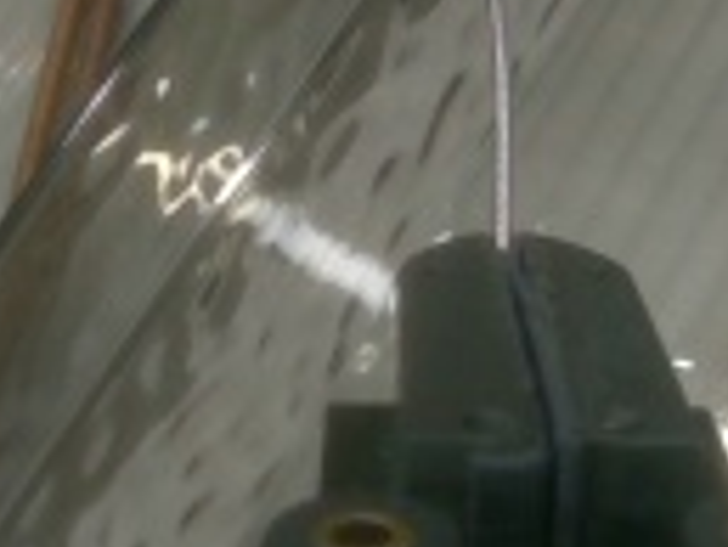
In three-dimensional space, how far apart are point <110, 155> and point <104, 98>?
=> 0.5 inches
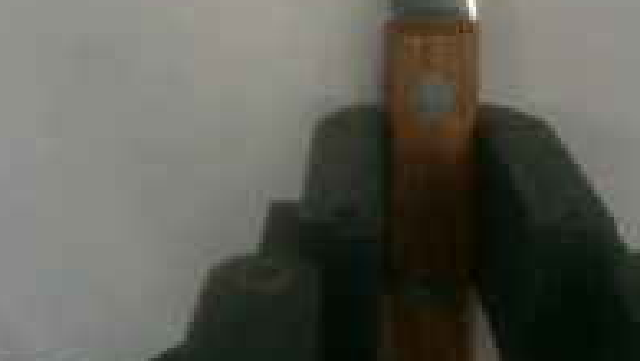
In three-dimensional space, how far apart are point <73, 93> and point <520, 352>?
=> 3.1 inches
